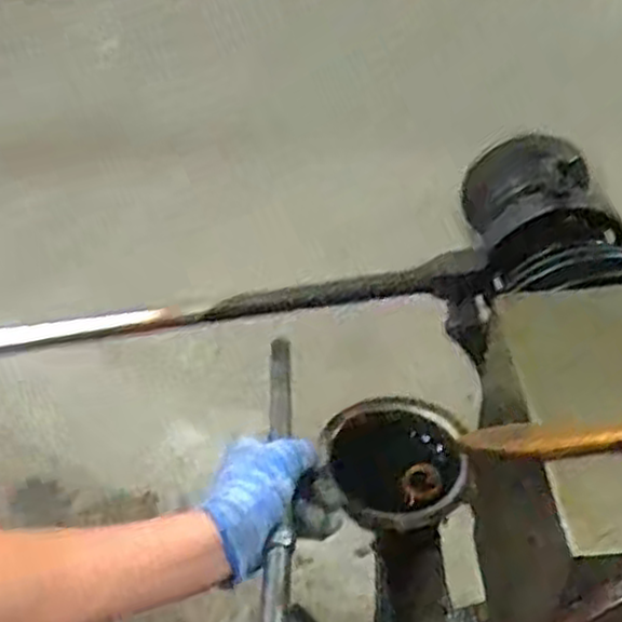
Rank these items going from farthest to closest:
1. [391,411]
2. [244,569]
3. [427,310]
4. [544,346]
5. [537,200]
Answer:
[391,411], [427,310], [537,200], [244,569], [544,346]

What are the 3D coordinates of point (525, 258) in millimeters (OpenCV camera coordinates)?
(156, -38, 587)

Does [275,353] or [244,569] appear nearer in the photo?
[244,569]

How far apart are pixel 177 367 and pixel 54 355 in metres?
0.088

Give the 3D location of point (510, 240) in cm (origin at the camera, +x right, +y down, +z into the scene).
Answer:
(14.3, -5.1, 58.1)

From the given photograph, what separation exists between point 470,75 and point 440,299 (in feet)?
0.539

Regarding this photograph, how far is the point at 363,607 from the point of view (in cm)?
67.5

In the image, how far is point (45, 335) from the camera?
0.614 meters

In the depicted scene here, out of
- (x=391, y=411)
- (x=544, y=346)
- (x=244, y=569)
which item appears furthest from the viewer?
(x=391, y=411)

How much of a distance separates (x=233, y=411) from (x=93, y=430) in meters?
0.113

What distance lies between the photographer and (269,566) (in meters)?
0.505

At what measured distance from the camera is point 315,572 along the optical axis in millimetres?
688

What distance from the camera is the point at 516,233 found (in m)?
0.578

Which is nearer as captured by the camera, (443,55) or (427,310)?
(443,55)

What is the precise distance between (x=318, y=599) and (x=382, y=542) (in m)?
0.073

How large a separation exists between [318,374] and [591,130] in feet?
1.043

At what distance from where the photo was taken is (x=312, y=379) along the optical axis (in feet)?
2.218

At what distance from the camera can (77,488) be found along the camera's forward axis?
2.364 ft

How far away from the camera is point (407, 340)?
66.1 centimetres

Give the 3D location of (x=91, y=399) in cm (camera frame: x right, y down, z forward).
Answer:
(-17.1, 7.0, 66.1)

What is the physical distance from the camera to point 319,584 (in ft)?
2.246

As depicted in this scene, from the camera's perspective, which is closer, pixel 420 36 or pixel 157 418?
pixel 420 36

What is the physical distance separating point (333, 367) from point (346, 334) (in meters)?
0.039
